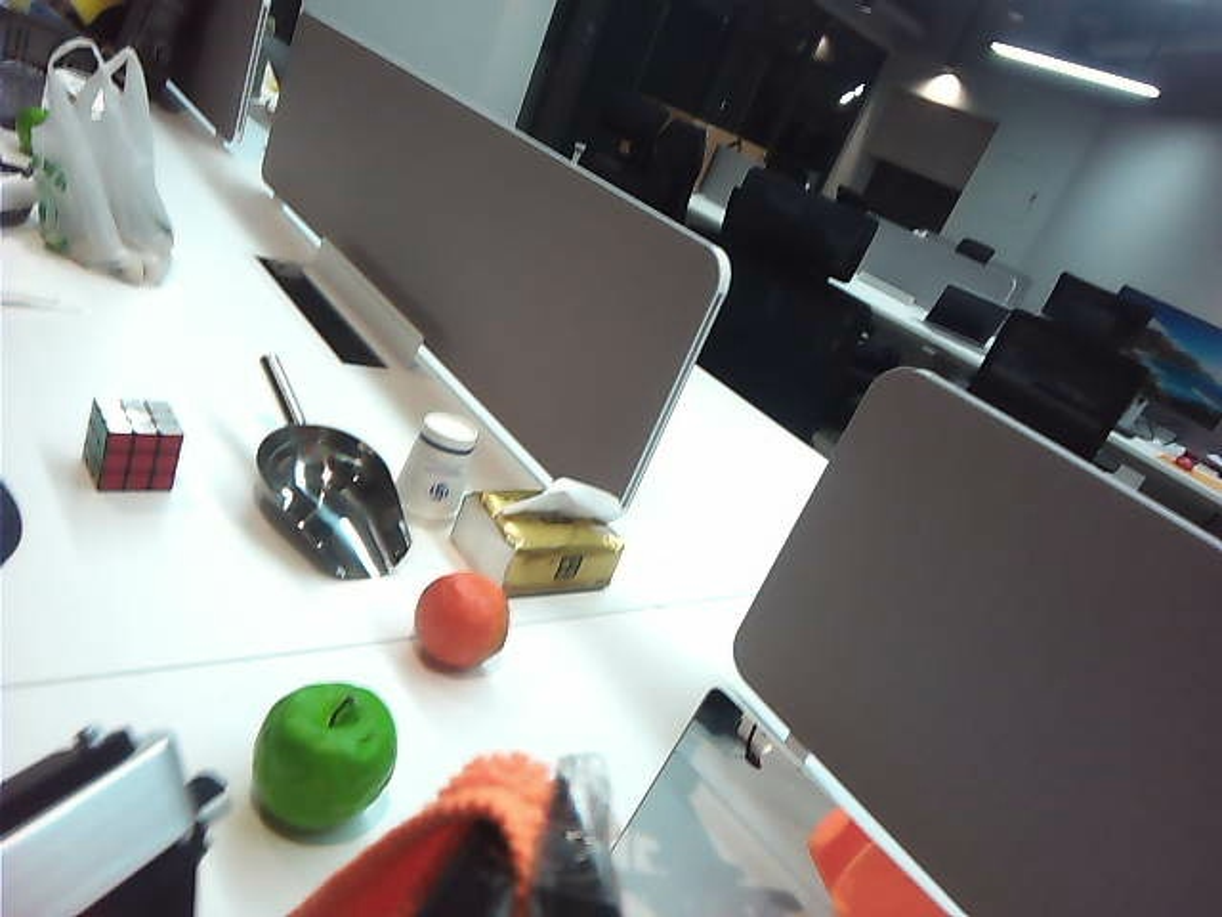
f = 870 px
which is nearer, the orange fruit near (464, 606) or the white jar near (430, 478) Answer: Should be the orange fruit.
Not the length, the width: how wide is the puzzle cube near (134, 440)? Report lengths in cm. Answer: The puzzle cube near (134, 440): about 7.8 cm.
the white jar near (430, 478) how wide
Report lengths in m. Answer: Maybe 0.055 m.
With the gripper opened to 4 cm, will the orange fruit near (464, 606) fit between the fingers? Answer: No
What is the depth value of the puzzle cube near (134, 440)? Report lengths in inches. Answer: 27.7 in.
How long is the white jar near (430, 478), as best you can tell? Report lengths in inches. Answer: around 4.1 in
